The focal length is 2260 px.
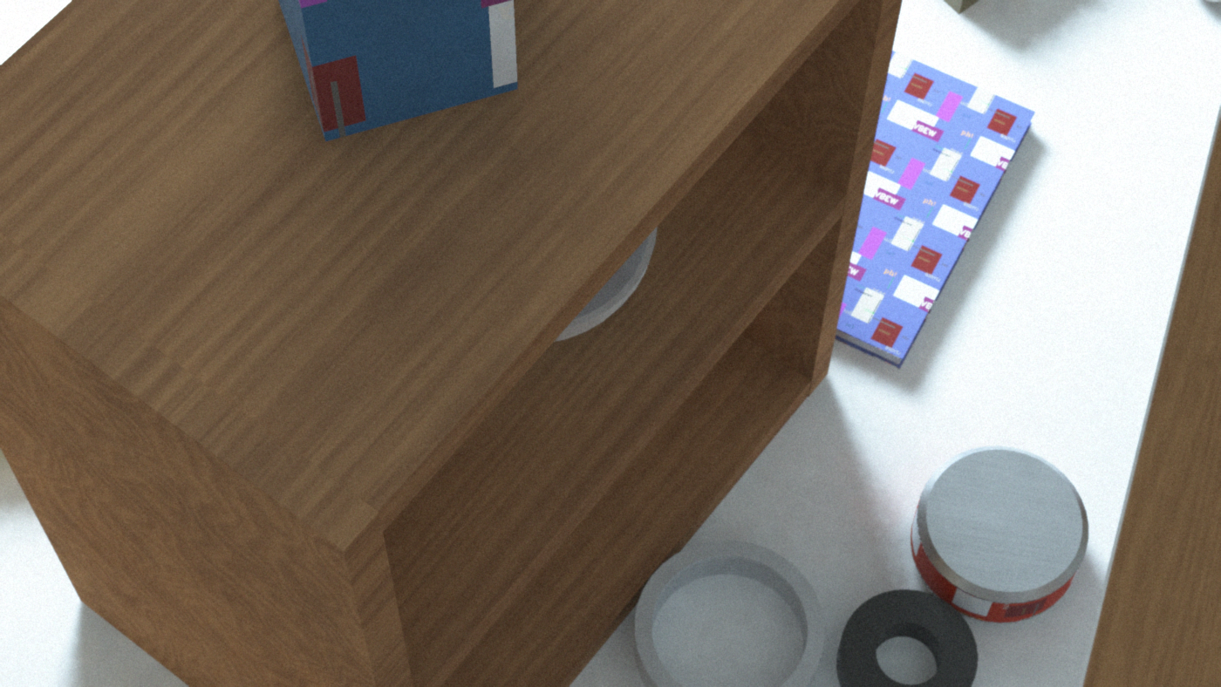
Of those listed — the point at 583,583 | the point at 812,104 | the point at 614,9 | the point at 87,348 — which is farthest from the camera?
the point at 583,583

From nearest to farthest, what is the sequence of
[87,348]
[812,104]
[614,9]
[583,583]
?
1. [87,348]
2. [614,9]
3. [812,104]
4. [583,583]

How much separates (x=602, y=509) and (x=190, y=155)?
15.39 inches

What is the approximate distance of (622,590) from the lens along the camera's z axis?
111.3cm

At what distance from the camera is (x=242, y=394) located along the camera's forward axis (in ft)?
2.49

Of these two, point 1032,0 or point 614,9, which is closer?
point 614,9

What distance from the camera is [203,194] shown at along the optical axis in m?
0.80

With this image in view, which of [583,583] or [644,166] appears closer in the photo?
[644,166]

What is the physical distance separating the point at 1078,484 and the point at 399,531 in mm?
401

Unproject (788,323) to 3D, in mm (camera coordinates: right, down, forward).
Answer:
(90, -10, 1139)

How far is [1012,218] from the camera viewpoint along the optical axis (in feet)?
4.06

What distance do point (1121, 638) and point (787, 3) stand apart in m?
1.21

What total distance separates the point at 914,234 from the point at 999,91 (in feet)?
0.39

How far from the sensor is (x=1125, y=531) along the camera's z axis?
6.487 feet

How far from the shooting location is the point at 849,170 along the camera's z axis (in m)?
0.99

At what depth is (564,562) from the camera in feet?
3.67

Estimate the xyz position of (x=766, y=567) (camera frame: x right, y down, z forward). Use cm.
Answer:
(7.7, 11.0, 111.5)

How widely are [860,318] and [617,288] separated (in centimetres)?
26.0

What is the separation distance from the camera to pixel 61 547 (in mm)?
1052

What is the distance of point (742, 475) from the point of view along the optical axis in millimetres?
1162

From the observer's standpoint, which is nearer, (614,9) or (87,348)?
(87,348)

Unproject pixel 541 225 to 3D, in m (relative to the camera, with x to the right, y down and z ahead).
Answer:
(-0.024, -0.041, 0.791)

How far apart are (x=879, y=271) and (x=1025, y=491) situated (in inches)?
6.08
